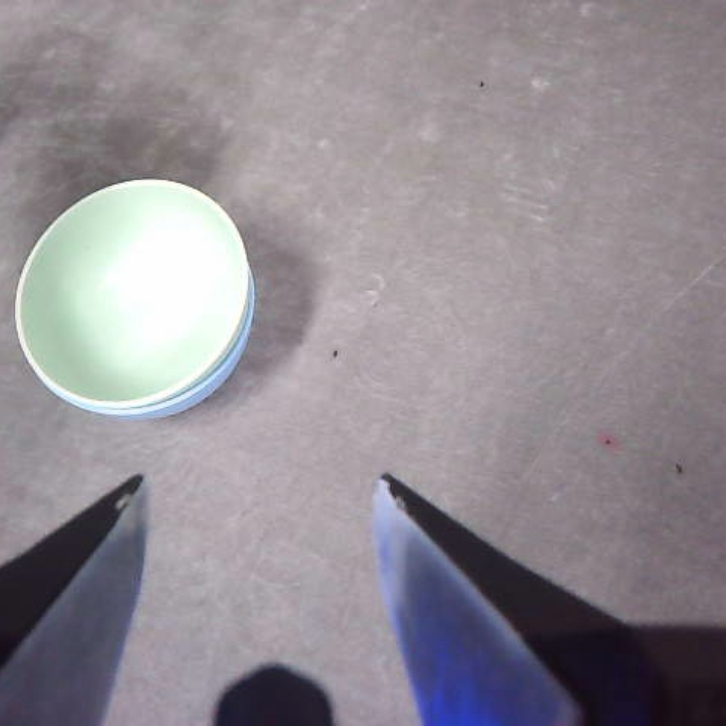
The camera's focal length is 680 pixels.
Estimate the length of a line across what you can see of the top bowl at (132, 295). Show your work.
Actual size ≈ 13.0 cm
Edges: (19, 332), (245, 257)
Size in the image = √((245 - 19)² + (332 - 257)²) = 238 px
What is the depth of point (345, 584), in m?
0.365
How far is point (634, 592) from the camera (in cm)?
34.6
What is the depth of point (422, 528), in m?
0.106
